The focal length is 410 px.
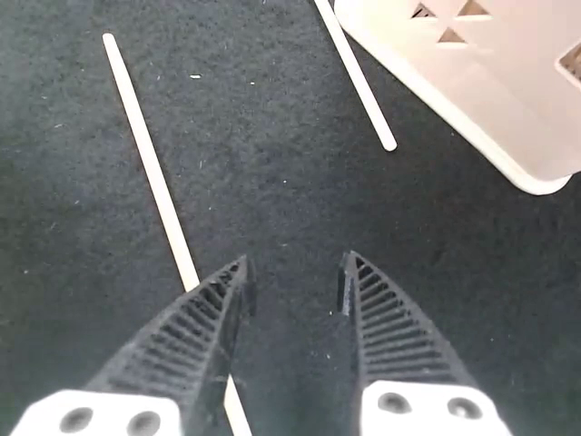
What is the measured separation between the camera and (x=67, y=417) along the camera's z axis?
0.237 ft

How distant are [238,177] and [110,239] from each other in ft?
0.183

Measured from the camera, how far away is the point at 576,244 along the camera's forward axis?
189 millimetres

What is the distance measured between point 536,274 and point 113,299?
17.7 centimetres

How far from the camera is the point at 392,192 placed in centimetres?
18.3

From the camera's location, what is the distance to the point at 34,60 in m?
0.175

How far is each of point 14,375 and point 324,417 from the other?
11.1 centimetres

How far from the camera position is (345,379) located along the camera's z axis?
15.9cm

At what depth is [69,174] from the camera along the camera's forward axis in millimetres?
164

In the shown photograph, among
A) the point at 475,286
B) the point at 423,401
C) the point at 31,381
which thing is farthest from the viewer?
the point at 475,286

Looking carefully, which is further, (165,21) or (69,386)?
(165,21)

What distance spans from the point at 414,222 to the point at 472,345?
0.055 metres

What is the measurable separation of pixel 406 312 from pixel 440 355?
14mm

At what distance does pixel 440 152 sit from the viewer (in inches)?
7.56

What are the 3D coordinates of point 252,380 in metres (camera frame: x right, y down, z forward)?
(-0.012, 0.062, 0.154)

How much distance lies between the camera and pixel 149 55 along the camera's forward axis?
184 millimetres

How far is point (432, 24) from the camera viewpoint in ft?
0.562

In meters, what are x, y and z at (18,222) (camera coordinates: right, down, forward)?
(-0.101, 0.003, 0.157)

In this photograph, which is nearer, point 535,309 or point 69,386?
point 69,386

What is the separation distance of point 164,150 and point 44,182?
4.7cm

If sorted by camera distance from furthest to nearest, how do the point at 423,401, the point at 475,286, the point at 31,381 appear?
the point at 475,286
the point at 31,381
the point at 423,401

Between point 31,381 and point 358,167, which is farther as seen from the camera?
point 358,167

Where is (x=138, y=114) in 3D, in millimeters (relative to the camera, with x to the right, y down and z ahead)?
(-62, -41, 174)
